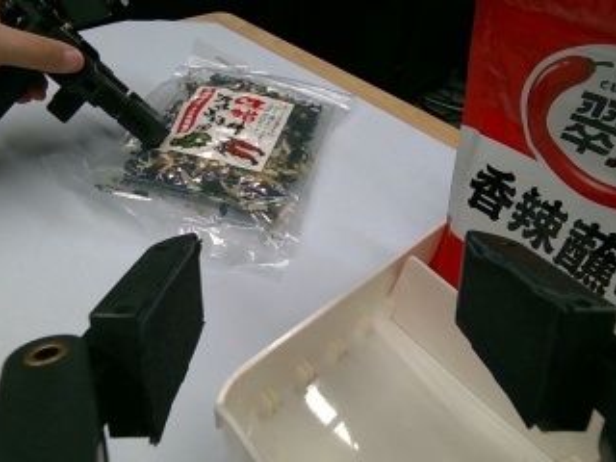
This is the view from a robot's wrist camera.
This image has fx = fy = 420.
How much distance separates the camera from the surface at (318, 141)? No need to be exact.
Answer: 420 mm
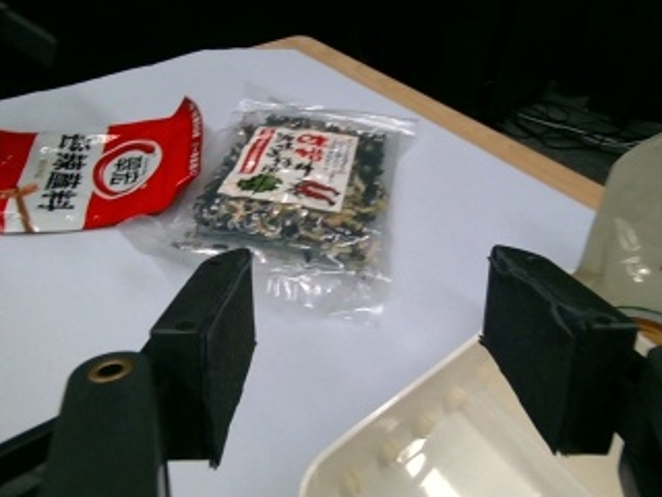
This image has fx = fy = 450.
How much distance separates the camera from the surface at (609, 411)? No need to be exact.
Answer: 71 mm
